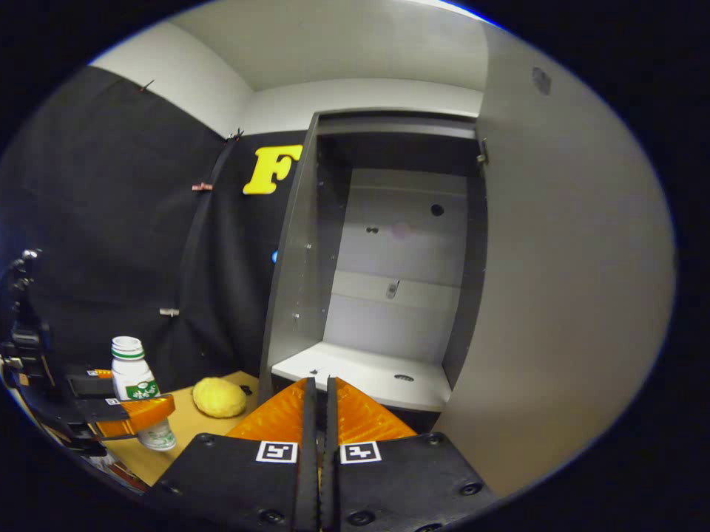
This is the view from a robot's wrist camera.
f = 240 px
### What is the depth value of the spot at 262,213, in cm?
85 cm

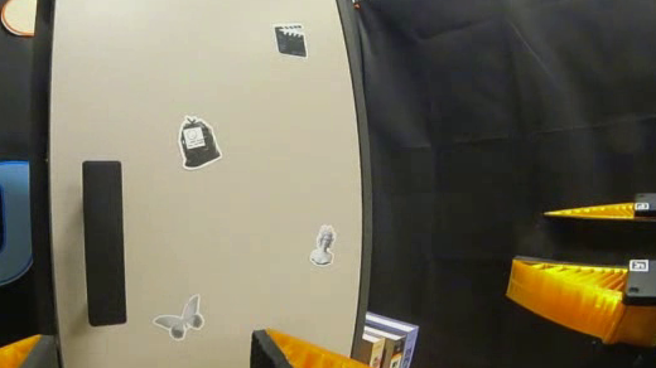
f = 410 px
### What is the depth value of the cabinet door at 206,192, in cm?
36 cm

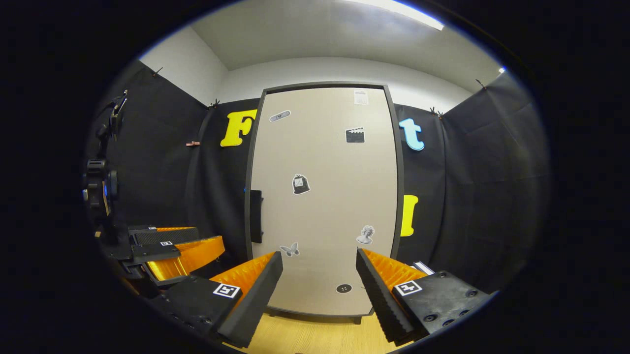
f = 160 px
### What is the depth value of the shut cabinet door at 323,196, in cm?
33 cm

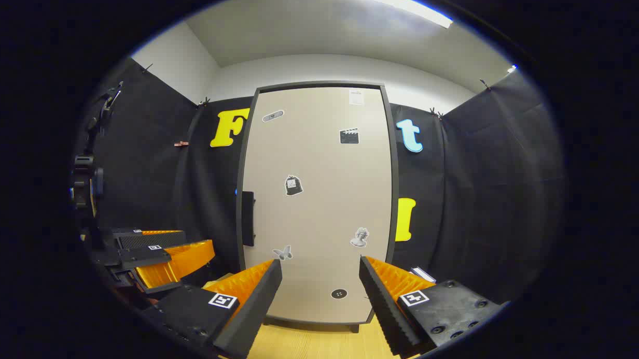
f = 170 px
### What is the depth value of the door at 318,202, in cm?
34 cm

